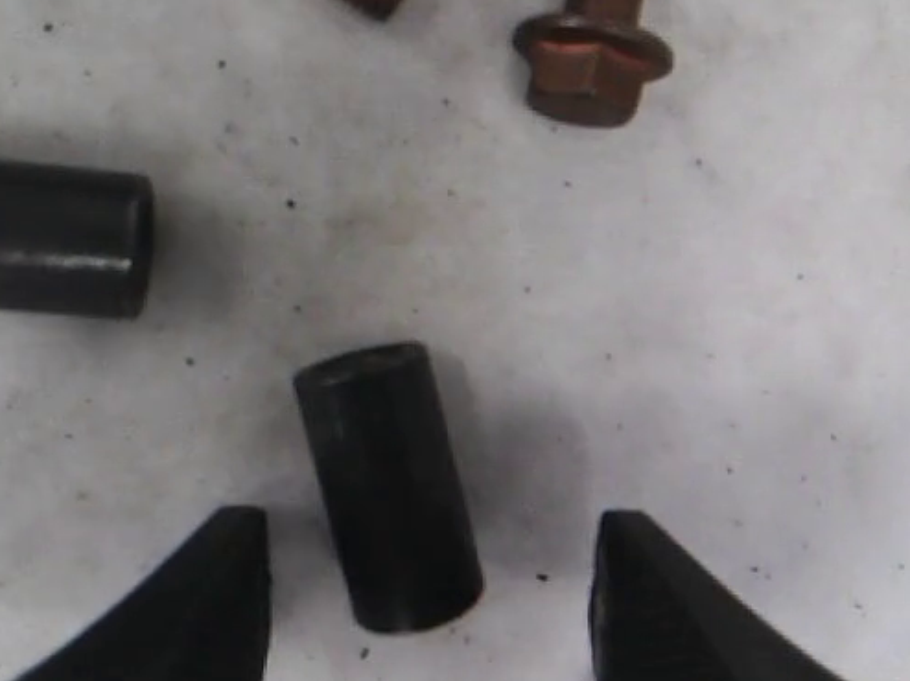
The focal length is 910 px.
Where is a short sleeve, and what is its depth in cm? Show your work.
Position in the image: (387, 486)
Opposite edges: (355, 350), (426, 628)
Size in pixels = √((426 − 355)² + (628 − 350)²) = 287 px
Real size ≈ 3.6 cm
Distance from the camera = focal length × real size ÷ size in pixels = 910 × 3.6 ÷ 287 = 11.4 cm
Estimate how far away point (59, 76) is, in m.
0.114
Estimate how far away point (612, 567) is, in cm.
10.8
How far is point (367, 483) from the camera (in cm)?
11.2
